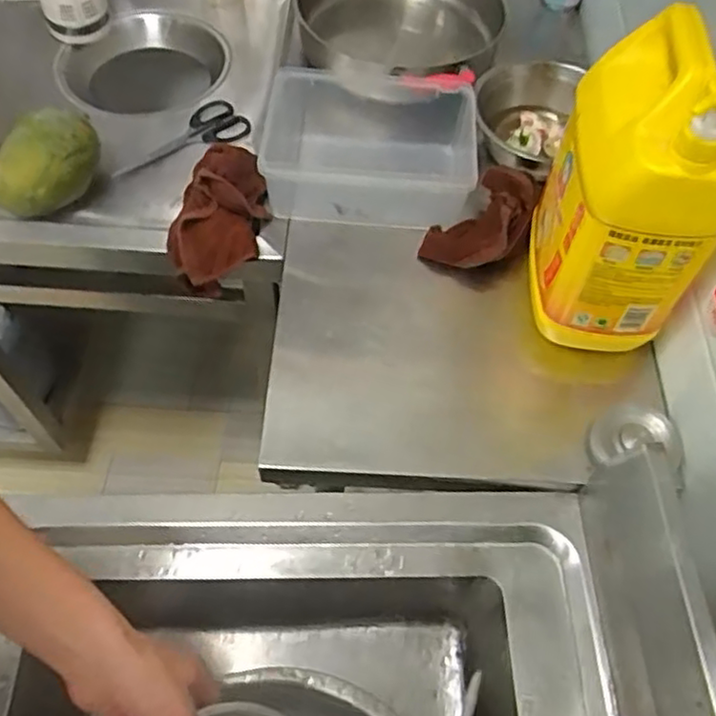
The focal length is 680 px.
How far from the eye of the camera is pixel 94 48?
3.285 feet

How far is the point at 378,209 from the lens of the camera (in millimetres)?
757

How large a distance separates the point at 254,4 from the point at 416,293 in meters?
0.582

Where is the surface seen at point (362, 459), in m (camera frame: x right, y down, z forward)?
(0.004, 0.093, 0.629)

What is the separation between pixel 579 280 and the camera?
1.994 feet

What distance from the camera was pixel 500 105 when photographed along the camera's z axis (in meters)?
0.887

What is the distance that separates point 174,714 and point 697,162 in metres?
0.541

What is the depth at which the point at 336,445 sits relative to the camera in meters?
0.635

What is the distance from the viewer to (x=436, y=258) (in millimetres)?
760

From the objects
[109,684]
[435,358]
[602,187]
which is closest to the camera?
[109,684]

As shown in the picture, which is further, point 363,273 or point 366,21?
point 366,21

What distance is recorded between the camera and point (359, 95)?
0.857 metres

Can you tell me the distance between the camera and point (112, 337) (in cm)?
157.7

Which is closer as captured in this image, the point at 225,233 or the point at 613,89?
the point at 613,89

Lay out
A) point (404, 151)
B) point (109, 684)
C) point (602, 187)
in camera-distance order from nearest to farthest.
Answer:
point (109, 684) → point (602, 187) → point (404, 151)

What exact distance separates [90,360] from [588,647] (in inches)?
50.81

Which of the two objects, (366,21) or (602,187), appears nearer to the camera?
(602,187)

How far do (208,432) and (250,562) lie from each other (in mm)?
874

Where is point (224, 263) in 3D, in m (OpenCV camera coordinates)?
(-0.147, -0.104, 0.753)

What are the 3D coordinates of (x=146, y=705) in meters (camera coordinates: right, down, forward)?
(-0.144, 0.237, 0.473)

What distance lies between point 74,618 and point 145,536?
0.160m

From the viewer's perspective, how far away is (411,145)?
858mm

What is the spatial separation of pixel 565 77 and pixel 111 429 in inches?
43.88
